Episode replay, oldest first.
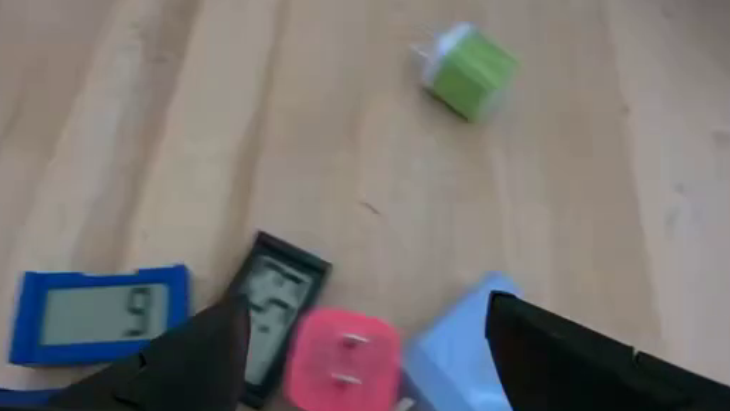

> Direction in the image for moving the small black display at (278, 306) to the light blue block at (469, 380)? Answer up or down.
Down
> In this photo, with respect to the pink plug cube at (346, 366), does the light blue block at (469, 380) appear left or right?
Right
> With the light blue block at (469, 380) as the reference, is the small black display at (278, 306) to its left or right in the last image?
Left
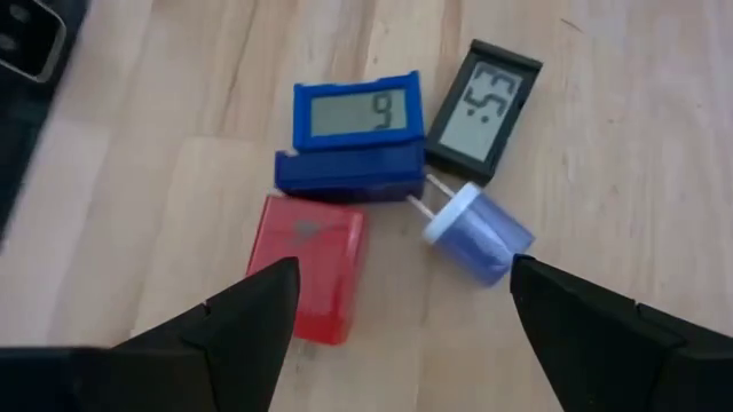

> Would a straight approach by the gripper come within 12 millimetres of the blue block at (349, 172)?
No
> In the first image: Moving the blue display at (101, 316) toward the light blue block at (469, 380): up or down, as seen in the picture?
Down
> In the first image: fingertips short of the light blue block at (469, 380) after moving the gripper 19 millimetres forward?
Yes
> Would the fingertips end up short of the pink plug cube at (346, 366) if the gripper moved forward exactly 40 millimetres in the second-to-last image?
No
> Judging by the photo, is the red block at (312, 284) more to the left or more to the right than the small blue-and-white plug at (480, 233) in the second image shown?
Left
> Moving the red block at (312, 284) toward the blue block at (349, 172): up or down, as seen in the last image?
Up
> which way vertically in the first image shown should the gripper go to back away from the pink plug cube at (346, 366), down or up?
Up
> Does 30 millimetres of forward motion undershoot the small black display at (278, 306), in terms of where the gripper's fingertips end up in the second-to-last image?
Yes
